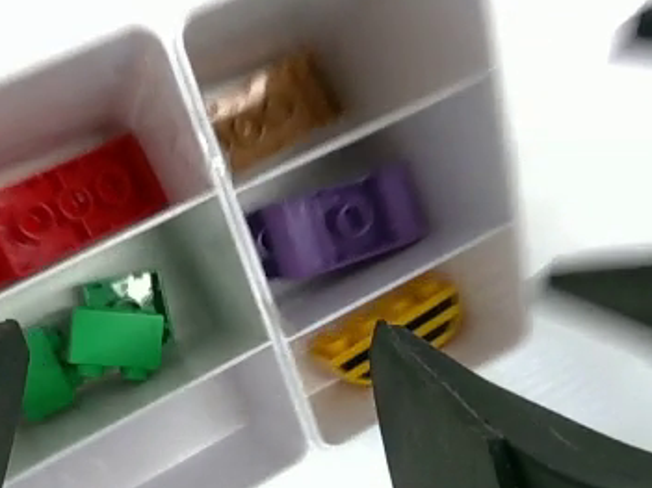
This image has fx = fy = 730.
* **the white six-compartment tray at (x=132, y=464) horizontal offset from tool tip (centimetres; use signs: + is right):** -3.3
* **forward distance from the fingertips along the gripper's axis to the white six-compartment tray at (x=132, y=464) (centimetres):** 4.7
